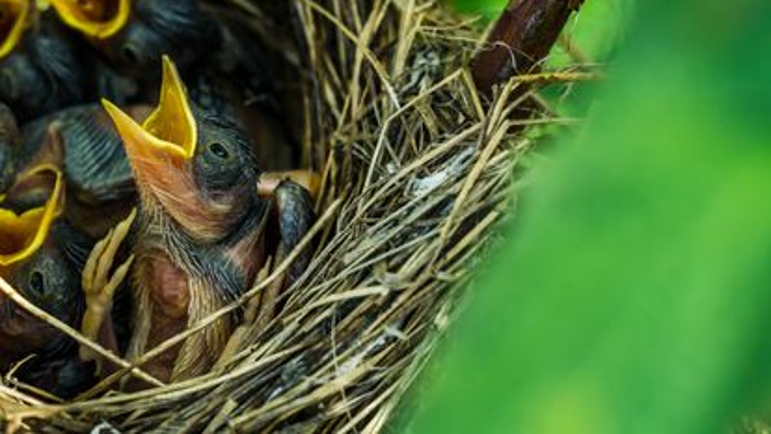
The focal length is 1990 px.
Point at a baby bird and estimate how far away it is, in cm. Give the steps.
Pixel: (198, 226)
Edge pixels: (168, 58), (194, 375)
Size in pixels = sqrt((194 - 168)**2 + (375 - 58)**2) = 318 px
Physical size ~ 5.5 cm
Depth = focal length * physical size / size in pixels = 1990 * 5.5 / 318 = 34.4 cm
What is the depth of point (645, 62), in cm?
20.7
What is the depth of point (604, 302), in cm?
20.7
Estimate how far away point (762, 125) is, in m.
0.206
